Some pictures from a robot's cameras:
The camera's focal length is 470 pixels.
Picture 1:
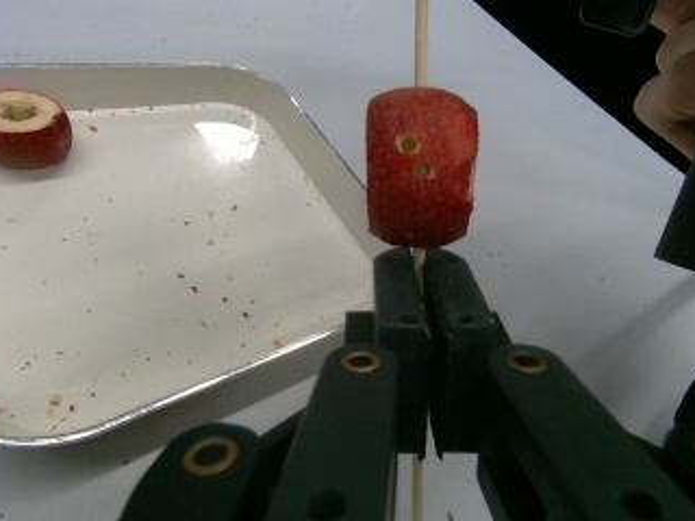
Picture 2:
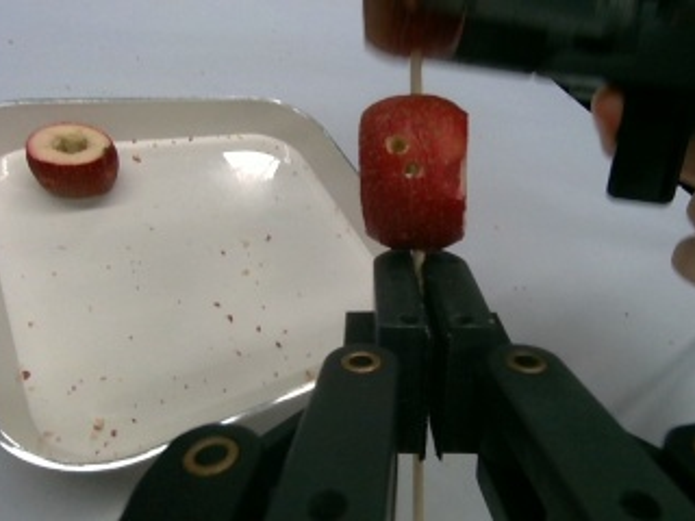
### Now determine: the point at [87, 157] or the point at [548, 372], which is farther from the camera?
the point at [87, 157]

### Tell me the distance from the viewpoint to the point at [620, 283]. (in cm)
26.9 centimetres

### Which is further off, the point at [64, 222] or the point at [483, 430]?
the point at [64, 222]

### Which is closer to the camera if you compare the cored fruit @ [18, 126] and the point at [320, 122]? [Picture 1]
the cored fruit @ [18, 126]

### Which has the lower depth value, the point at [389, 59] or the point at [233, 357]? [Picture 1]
the point at [233, 357]

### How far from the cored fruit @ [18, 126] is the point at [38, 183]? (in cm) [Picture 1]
2.0 centimetres

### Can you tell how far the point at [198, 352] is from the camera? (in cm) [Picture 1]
15.2 centimetres

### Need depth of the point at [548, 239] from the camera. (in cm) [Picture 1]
26.0 centimetres

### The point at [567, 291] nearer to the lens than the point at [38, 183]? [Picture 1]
no

